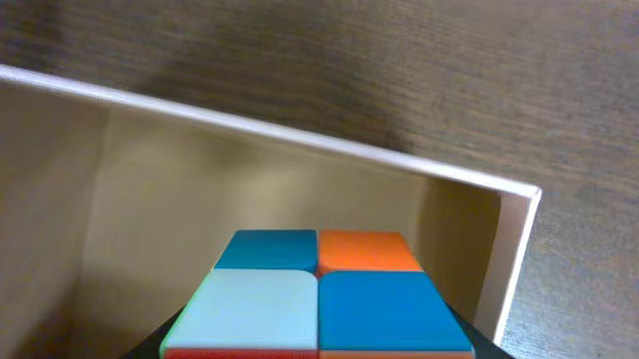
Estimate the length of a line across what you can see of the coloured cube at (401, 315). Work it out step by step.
Physical size ≈ 2.7 cm
Endpoints: (319, 315), (451, 315)
Apparent size = 451 − 319 = 132 px
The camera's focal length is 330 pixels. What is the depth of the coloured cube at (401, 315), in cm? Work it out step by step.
Distance from the camera = focal length × physical size / apparent size = 330 × 2.7 / 132 = 6.8 cm
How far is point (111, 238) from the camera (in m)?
0.189
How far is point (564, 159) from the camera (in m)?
0.173
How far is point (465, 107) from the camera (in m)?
0.176
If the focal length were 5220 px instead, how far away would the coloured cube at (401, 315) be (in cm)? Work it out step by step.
Distance from the camera = focal length × physical size / apparent size = 5220 × 2.7 / 132 = 106.8 cm
